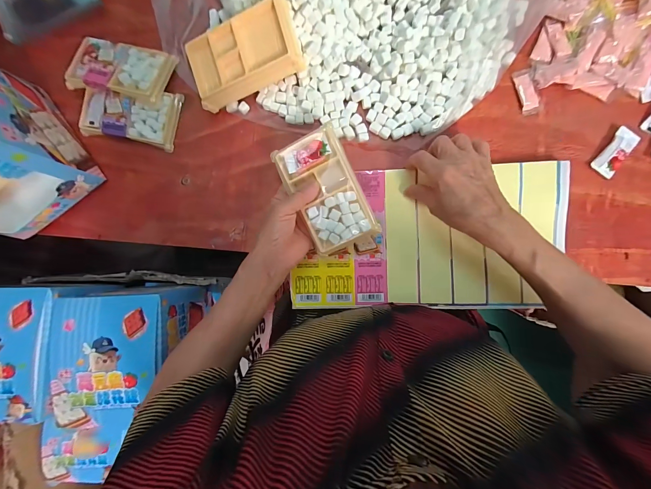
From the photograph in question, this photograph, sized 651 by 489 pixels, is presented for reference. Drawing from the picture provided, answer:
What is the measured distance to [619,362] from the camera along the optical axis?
26.0 cm

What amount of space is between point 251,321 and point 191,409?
3.98 inches

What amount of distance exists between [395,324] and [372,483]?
150 mm

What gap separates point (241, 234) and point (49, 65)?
39.1 cm

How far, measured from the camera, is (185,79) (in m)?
0.396

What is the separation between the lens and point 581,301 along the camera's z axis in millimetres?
265

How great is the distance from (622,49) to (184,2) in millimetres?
545

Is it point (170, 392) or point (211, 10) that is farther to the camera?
point (211, 10)

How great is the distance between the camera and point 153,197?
1.297 feet

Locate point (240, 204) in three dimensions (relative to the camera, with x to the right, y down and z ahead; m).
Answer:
(-0.113, -0.053, 0.382)

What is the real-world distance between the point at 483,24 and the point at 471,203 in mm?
232

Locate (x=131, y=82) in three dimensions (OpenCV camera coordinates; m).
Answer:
(-0.255, -0.212, 0.378)

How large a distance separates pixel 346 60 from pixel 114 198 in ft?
1.188

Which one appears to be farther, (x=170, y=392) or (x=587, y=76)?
(x=587, y=76)

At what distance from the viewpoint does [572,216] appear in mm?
343

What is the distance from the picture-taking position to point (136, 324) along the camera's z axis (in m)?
0.355

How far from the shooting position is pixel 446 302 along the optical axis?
35.7cm

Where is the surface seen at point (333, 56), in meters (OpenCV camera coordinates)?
(0.010, -0.234, 0.358)

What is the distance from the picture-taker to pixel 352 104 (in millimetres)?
367

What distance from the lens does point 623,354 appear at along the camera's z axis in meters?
0.255

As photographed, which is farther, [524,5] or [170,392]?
[524,5]
